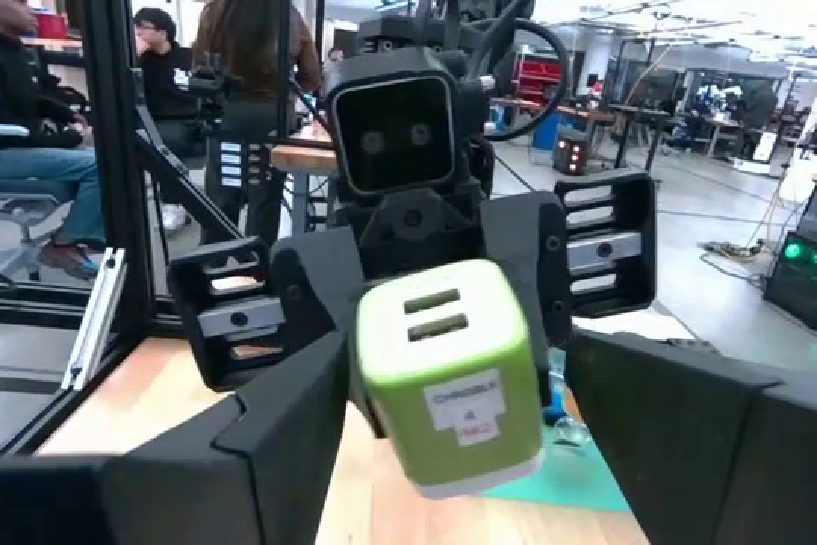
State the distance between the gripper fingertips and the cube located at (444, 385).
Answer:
20 millimeters
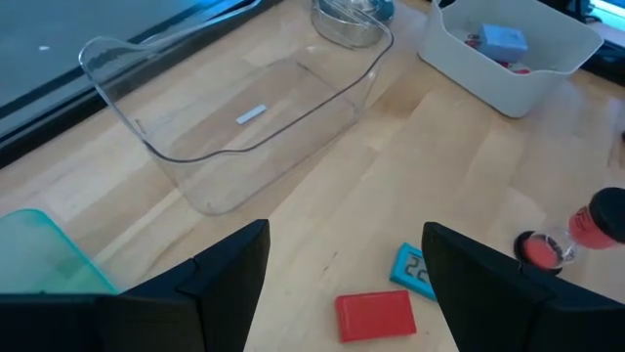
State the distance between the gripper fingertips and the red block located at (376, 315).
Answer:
179 millimeters
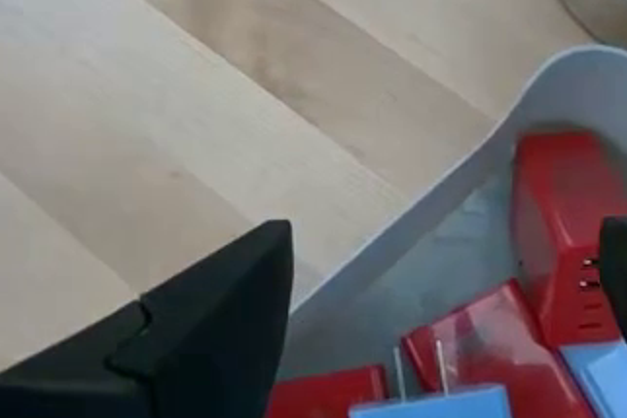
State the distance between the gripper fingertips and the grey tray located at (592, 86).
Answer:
107 millimeters
